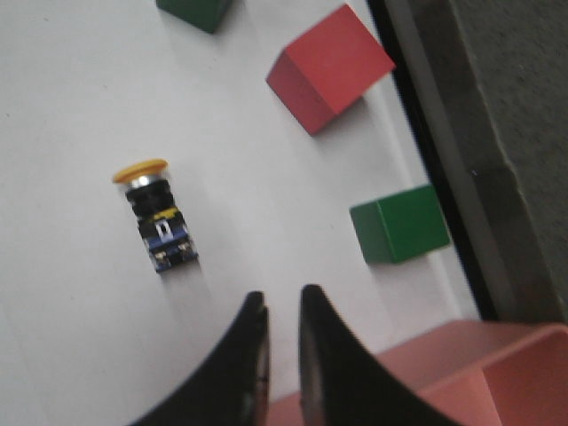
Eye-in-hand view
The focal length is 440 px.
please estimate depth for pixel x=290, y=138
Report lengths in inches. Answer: 14 inches
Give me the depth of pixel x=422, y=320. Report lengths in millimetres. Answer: 366 millimetres
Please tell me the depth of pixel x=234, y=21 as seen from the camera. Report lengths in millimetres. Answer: 352 millimetres
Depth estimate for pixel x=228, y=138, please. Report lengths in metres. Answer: 0.34 metres
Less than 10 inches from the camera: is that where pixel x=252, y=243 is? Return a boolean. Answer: false
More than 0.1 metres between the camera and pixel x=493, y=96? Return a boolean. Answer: true
